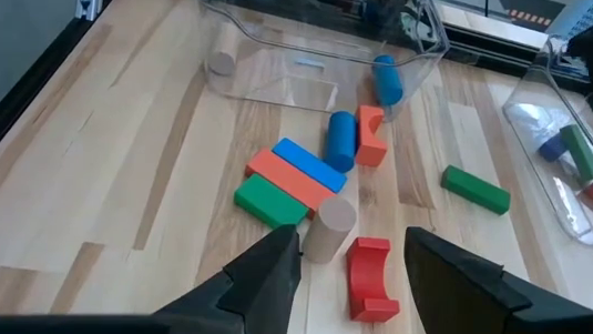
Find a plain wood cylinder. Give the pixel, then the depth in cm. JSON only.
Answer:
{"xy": [330, 229], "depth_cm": 26.0}

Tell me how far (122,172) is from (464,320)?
31.5 cm

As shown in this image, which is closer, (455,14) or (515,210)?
(515,210)

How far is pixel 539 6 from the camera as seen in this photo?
9.359 ft

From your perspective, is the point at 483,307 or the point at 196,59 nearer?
the point at 483,307

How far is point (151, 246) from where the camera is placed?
0.29 meters

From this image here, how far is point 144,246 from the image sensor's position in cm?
28.5

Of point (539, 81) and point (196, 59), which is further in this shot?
point (539, 81)

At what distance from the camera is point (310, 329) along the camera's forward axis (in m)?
0.27

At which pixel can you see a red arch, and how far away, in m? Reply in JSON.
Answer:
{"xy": [371, 276], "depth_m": 0.294}

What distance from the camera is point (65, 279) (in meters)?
0.26

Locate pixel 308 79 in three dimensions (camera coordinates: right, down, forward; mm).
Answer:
(14, -96, 399)

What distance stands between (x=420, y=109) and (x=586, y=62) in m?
0.18

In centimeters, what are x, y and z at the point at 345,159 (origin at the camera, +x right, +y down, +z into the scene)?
(4.8, -0.7, 34.9)

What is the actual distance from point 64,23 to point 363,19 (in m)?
0.38

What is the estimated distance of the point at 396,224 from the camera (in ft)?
1.12

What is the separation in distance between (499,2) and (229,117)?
3.14 m

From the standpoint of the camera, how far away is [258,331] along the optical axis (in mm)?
70

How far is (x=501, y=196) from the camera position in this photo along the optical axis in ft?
1.21
